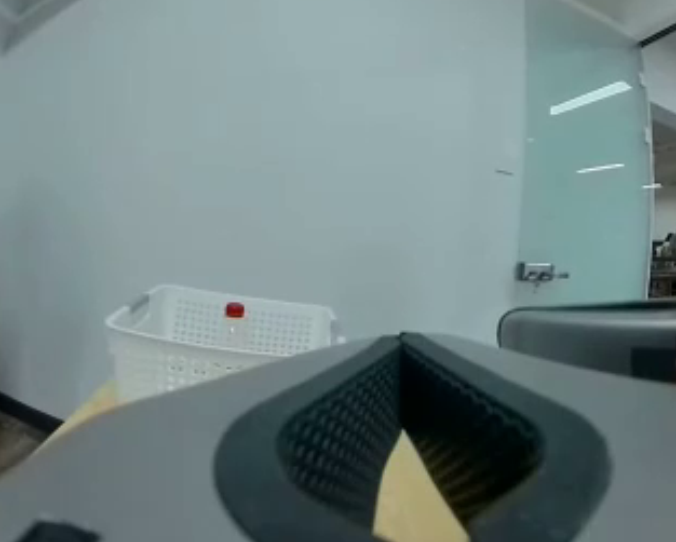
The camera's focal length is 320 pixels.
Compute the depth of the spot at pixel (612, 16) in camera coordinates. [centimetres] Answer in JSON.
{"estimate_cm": 119.9}
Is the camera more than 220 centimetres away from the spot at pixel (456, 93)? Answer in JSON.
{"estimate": false}
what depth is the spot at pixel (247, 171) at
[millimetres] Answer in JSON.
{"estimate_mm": 1154}
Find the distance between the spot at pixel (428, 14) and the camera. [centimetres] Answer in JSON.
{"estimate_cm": 108.4}
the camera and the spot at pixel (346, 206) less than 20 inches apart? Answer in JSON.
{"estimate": false}
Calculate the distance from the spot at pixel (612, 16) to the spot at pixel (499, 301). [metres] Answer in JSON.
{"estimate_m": 2.025}
